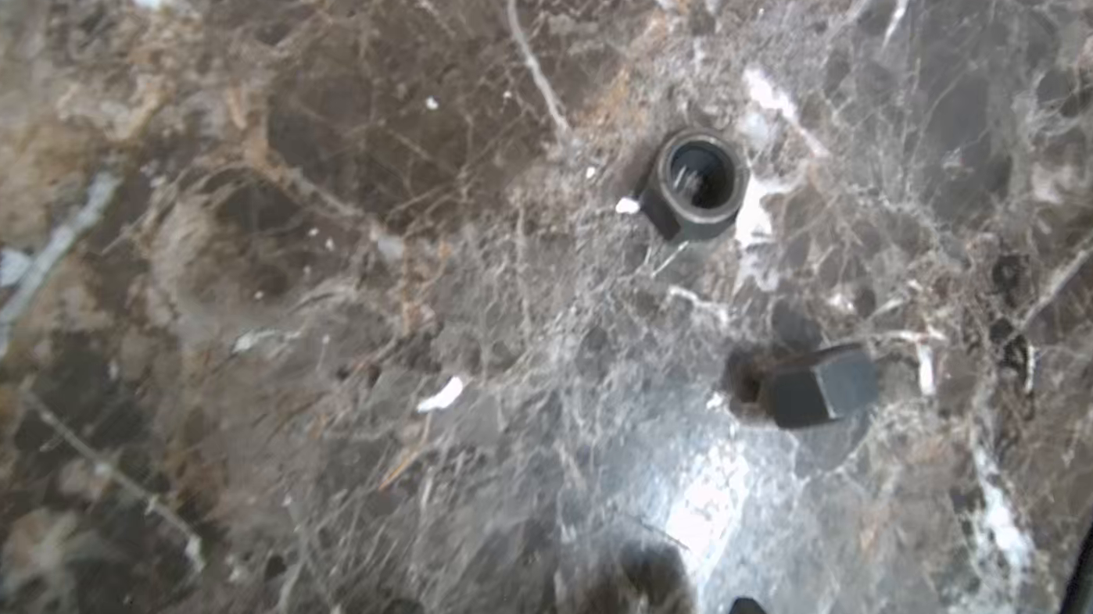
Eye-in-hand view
Prompt: The dark hex nut seen at (815, 389) sits toward which compass direction, east or west, if this photo was taken with the camera level and looking north?
Response: east

Prompt: After a vertical flip of this frame, where would the dark hex nut seen at (815, 389) appear: right or left?
Response: right

